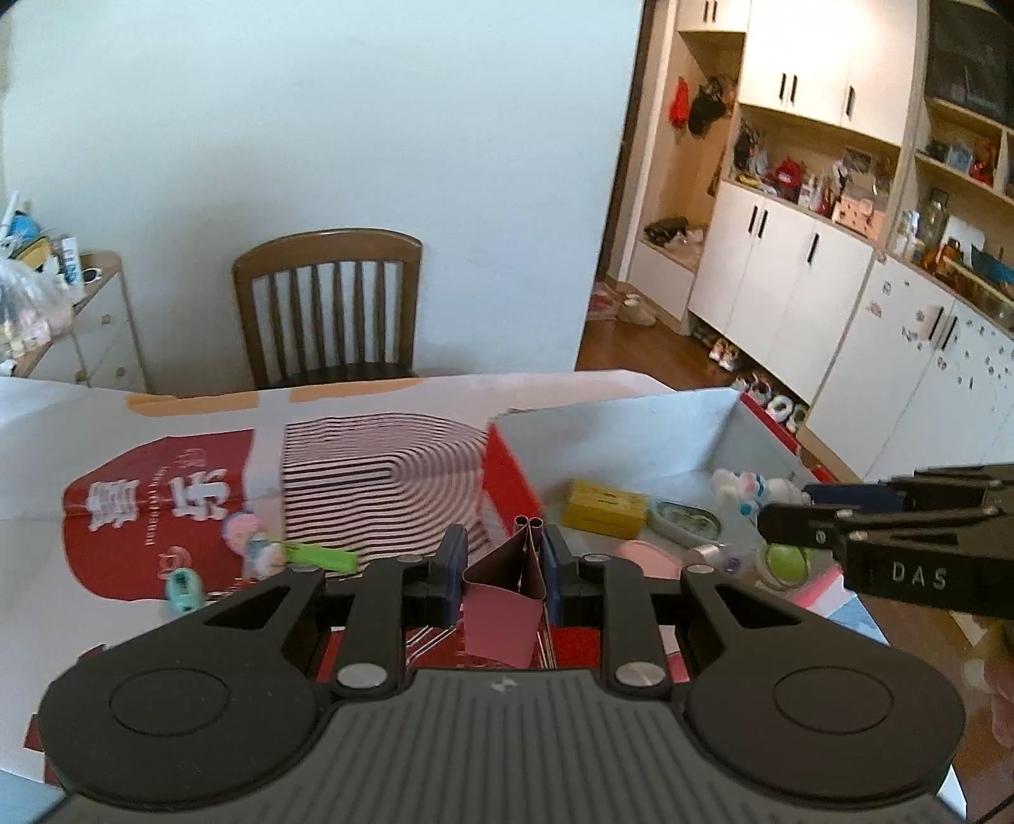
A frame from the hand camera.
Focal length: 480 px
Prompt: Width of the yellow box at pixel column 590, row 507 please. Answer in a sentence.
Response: The yellow box at pixel column 590, row 507 has a width of 0.043 m.

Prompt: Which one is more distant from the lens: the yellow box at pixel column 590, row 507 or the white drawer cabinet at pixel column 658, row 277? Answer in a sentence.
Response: When the yellow box at pixel column 590, row 507 and the white drawer cabinet at pixel column 658, row 277 are compared by camera distance, the farther is the white drawer cabinet.

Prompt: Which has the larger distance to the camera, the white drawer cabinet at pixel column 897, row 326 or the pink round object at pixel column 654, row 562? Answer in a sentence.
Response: Ranking the white drawer cabinet at pixel column 897, row 326 and the pink round object at pixel column 654, row 562 by depth, the farther comes out as the white drawer cabinet.

